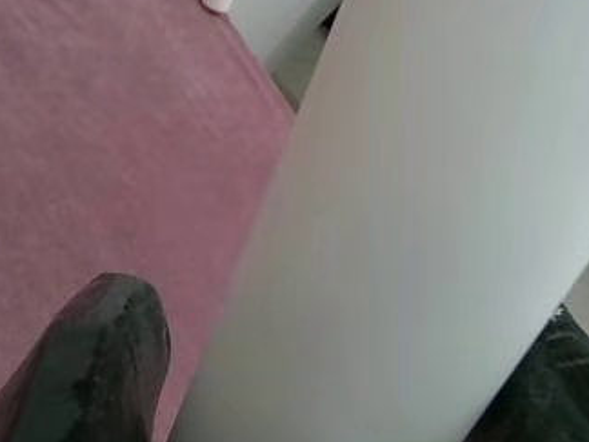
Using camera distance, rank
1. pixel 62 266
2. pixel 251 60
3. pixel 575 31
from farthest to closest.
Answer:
pixel 251 60 → pixel 62 266 → pixel 575 31

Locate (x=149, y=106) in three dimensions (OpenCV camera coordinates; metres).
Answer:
(-0.098, -0.077, 0.493)

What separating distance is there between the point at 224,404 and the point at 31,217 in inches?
11.45

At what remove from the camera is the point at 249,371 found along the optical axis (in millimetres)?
71

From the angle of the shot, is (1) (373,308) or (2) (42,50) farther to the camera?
(2) (42,50)

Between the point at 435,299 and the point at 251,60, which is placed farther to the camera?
the point at 251,60

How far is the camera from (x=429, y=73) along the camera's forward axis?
6.4 cm

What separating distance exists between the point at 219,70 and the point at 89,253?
0.998 feet

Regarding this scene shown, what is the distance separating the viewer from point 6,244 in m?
0.316

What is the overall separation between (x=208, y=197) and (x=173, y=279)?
0.323ft

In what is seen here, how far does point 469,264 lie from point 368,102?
0.016m

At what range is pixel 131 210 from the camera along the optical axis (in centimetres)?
40.7

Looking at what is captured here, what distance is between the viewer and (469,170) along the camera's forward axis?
0.063 metres

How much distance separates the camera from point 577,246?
0.067 metres

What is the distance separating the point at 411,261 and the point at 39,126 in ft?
1.170

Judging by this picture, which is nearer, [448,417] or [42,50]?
[448,417]

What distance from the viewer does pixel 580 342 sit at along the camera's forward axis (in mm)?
76

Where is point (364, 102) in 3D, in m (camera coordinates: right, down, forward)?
(0.006, -0.010, 0.066)

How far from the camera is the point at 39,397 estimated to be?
6.5 cm

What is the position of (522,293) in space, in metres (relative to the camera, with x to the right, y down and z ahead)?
(0.020, 0.006, 0.067)

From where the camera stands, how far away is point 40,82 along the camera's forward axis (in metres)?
0.408

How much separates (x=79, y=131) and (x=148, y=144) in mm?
60

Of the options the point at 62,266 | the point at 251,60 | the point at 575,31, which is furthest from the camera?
the point at 251,60
